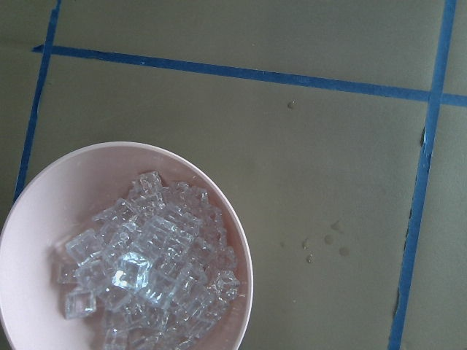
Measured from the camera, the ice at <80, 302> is 0.306 m away.
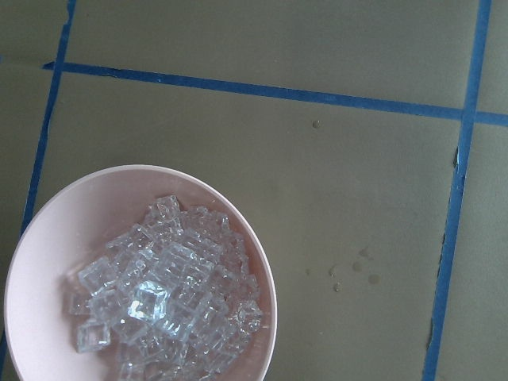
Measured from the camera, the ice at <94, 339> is 0.314 m away.
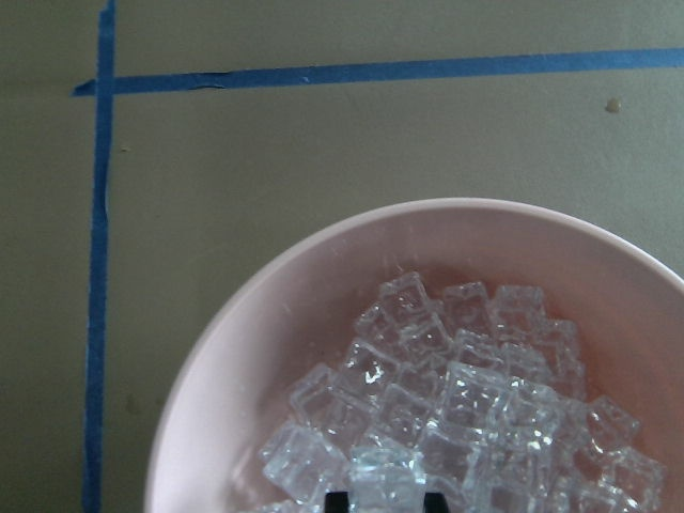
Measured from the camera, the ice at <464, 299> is 0.218 m away.
